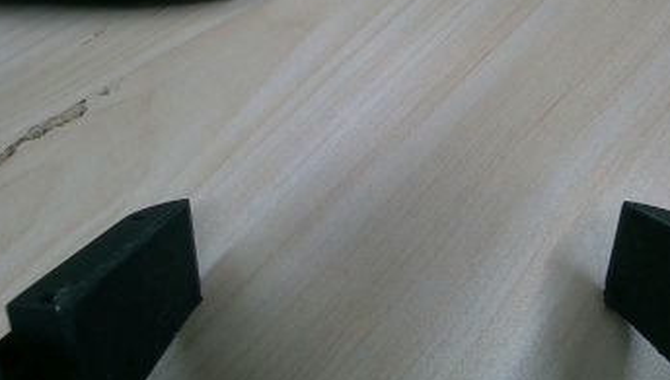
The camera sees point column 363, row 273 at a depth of 4 in.
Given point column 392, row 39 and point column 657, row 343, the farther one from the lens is point column 392, row 39.
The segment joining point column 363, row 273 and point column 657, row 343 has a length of 2 in.
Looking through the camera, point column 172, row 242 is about 3 in away.
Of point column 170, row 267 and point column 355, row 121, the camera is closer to point column 170, row 267.
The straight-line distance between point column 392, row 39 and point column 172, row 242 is 4 in.
